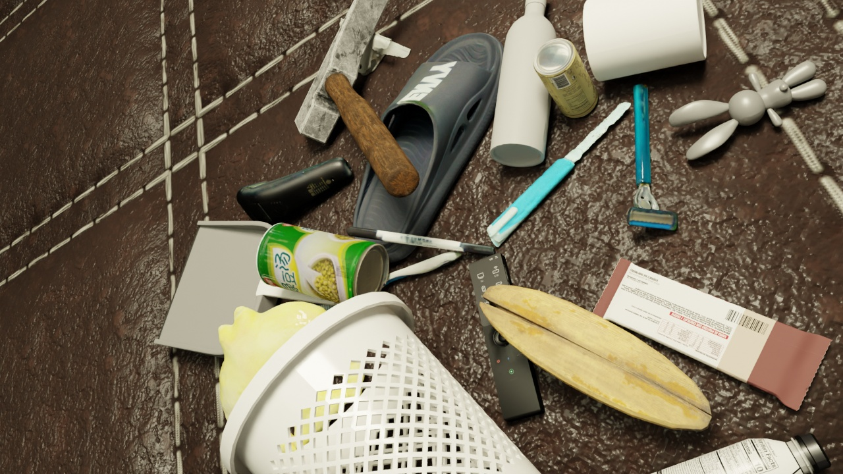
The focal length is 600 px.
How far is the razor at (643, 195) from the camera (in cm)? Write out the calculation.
Opposite edges: (644, 86), (644, 227)
Real span parallel to the image plane ≈ 12.4 cm
Span in pixels = 227 - 86 = 141 px
Distance = focal length * real span / span in pixels = 600 * 12.4 / 141 = 52.8 cm
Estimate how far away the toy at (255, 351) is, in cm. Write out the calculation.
Opposite edges: (322, 308), (225, 417)
Real span parallel to the image plane ≈ 14.9 cm
Span in pixels = sqrt((322 - 225)^2 + (417 - 308)^2) = 146 px
Distance = focal length * real span / span in pixels = 600 * 14.9 / 146 = 61.2 cm
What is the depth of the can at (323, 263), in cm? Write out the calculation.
Opposite edges: (257, 251), (388, 277)
Real span parallel to the image plane ≈ 13.5 cm
Span in pixels = sqrt((388 - 257)^2 + (277 - 251)^2) = 134 px
Distance = focal length * real span / span in pixels = 600 * 13.5 / 134 = 60.4 cm
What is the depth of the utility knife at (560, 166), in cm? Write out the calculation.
Opposite edges: (491, 239), (628, 101)
Real span parallel to the image plane ≈ 18.2 cm
Span in pixels = sqrt((628 - 491)^2 + (239 - 101)^2) = 194 px
Distance = focal length * real span / span in pixels = 600 * 18.2 / 194 = 56.3 cm
